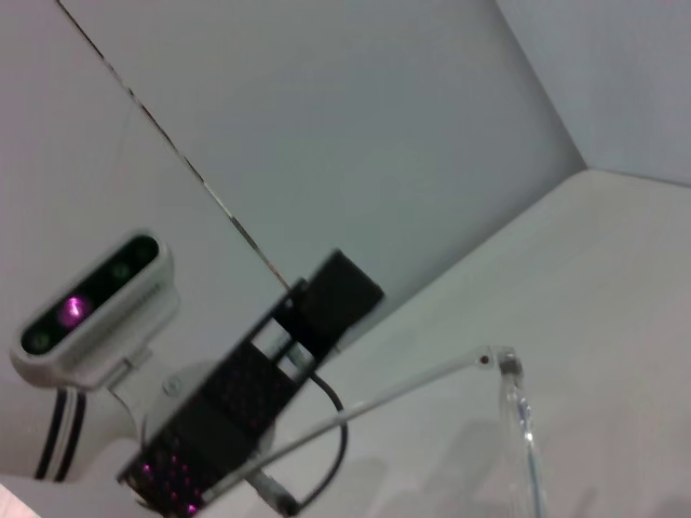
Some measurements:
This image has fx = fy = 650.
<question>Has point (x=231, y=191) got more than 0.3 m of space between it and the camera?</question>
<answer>Yes.</answer>
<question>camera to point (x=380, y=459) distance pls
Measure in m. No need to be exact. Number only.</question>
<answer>0.56</answer>
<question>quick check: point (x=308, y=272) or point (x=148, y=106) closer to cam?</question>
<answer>point (x=148, y=106)</answer>
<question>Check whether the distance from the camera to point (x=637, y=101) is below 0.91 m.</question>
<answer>Yes.</answer>
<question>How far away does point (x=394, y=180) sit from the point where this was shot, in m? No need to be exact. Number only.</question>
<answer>0.69</answer>
